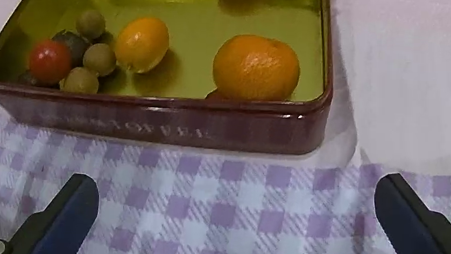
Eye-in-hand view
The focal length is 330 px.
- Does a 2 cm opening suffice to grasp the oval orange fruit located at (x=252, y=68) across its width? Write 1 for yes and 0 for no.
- 0
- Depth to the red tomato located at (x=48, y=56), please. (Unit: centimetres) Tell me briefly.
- The red tomato located at (x=48, y=56) has a depth from the camera of 19.8 cm.
